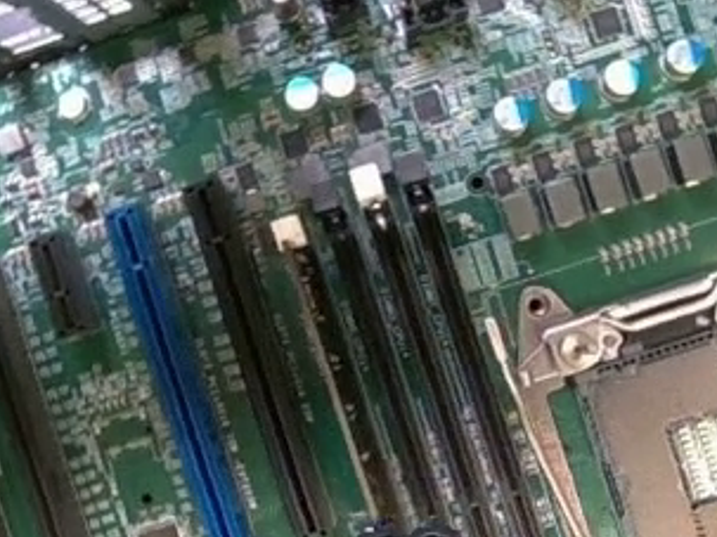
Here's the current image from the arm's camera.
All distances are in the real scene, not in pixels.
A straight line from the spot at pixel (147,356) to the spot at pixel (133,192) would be 4.2 cm long.
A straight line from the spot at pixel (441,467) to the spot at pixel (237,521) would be 5.0 cm long.
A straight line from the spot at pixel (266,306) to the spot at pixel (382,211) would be 3.8 cm long.
